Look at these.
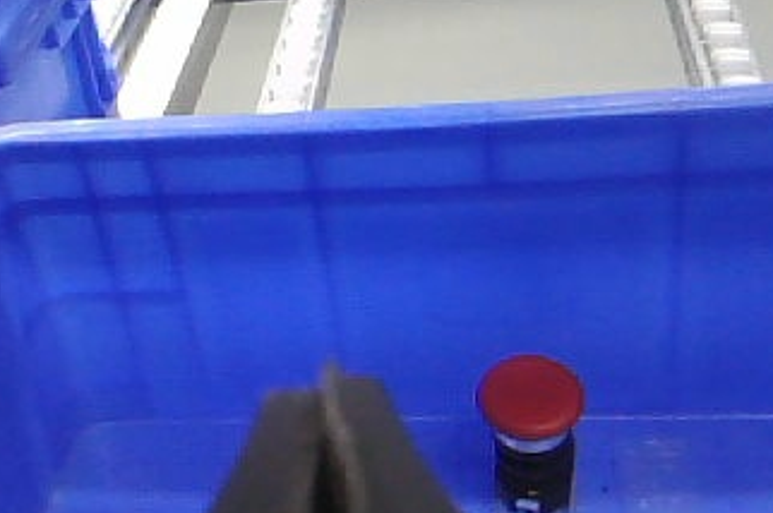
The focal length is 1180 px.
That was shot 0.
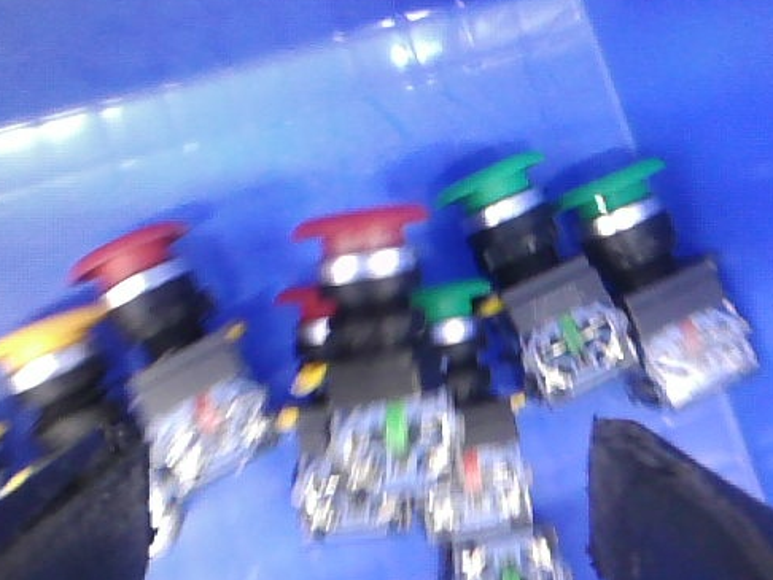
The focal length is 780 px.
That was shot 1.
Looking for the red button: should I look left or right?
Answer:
left
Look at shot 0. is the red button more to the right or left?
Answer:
right
